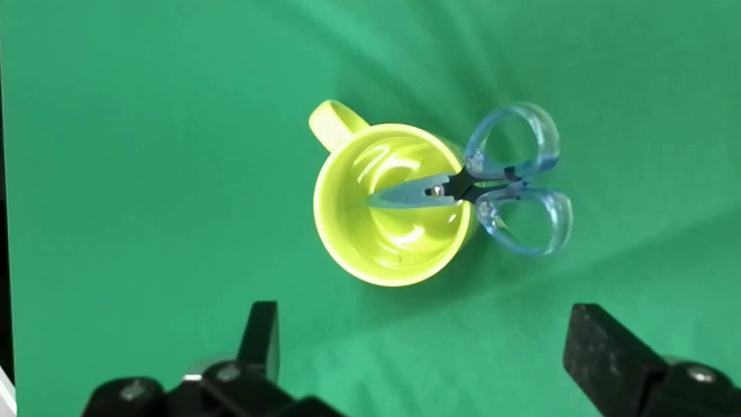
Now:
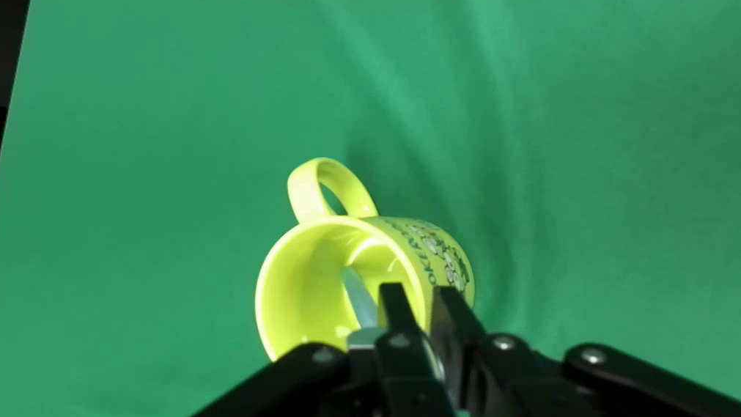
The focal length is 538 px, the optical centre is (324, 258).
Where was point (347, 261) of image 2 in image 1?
[370, 190]
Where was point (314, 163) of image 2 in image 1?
[325, 103]
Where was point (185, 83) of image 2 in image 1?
[174, 94]
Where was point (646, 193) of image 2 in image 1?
[595, 49]
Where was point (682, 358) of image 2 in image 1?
[665, 166]
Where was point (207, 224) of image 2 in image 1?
[230, 210]
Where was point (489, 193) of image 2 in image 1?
[471, 93]
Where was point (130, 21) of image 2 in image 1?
[106, 59]
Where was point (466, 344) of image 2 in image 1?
on the gripper
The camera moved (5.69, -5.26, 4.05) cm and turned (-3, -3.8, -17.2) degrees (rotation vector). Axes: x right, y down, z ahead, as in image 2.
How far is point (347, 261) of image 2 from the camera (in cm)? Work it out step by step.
In image 1: (370, 190)
Lens distortion: small
Corrected for the turn = (370, 190) rotated by (3, 3.8, 17.2) degrees = (429, 183)
Disparity in x = 429 - 347 = 82 px
Pixels from centre = 429 - 324 = 105 px
Depth = (focal length * move right - pixels from centre * move ahead) / disparity = (538 * 5.69 - 105 * 4.05) / 82 = (3061.22 - 425.25) / 82 = 2635.97 / 82 = 32.1 cm
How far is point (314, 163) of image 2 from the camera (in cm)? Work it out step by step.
In image 1: (325, 103)
Lens distortion: small
Corrected for the turn = (325, 103) rotated by (3, 3.8, 17.2) degrees = (412, 84)
Disparity in x = 412 - 314 = 98 px
Pixels from centre = 412 - 324 = 88 px
Depth = (focal length * move right - pixels from centre * move ahead) / disparity = (538 * 5.69 - 88 * 4.05) / 98 = (3061.22 - 356.4) / 98 = 2704.82 / 98 = 27.6 cm
